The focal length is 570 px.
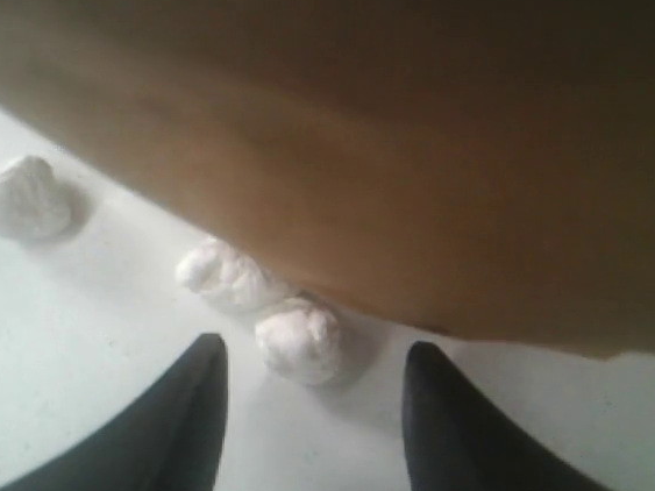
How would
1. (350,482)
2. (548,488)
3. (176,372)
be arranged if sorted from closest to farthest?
1. (548,488)
2. (176,372)
3. (350,482)

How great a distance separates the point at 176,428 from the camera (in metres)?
0.081

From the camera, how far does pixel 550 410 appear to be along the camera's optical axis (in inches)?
5.19

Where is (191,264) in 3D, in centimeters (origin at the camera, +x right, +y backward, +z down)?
(-3.2, -13.3, 0.4)

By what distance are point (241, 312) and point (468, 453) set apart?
7.2cm

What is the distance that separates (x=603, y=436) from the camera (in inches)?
5.12

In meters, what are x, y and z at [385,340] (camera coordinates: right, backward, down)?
(0.014, -0.137, 0.022)

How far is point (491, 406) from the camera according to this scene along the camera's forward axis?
9.3 cm

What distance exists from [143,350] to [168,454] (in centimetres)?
6.7

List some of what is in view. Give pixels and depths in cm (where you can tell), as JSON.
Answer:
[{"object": "white crumpled scrap", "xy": [299, 340], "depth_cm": 13.1}, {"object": "bag", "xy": [413, 148]}]

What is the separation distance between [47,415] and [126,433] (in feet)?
0.229

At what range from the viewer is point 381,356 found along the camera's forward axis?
0.136m

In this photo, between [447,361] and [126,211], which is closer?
[447,361]

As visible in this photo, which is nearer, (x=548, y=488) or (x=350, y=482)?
(x=548, y=488)

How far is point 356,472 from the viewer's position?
0.428ft

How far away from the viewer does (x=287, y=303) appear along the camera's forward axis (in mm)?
137

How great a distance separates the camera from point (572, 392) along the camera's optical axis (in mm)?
132

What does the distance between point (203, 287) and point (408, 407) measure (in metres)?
0.055
